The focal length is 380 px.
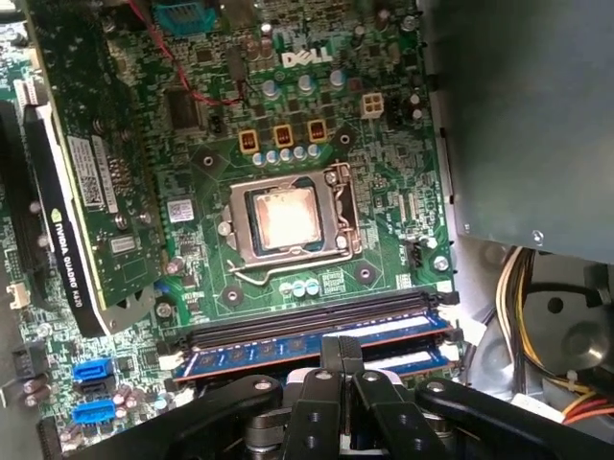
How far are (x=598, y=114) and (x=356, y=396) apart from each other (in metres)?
0.109

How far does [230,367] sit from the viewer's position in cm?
18.2

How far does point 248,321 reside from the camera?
0.207 m

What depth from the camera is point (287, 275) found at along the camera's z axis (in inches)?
8.32

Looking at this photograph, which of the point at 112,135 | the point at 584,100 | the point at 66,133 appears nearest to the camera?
the point at 584,100

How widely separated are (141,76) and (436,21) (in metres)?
0.161

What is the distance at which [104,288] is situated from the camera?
0.139m

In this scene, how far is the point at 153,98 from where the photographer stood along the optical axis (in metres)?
0.201

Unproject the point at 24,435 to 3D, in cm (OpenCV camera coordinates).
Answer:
(-15.2, 10.8, 20.2)

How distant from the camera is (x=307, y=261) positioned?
0.209 metres

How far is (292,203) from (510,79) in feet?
0.371

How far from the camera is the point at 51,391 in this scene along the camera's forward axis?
211 mm

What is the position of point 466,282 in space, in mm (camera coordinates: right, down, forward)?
(95, 29, 225)

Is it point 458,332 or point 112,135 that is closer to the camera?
point 112,135

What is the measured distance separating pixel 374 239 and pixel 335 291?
0.037 metres

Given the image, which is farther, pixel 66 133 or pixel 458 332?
pixel 458 332

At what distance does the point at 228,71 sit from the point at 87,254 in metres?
0.120

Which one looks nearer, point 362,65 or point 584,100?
point 584,100

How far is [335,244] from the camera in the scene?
20.5 centimetres

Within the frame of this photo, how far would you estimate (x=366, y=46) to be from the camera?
0.203 m

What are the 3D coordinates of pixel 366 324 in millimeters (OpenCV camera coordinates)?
(31, 48, 200)

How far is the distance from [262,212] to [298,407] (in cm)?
12.4

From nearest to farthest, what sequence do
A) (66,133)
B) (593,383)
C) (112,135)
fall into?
(66,133), (112,135), (593,383)
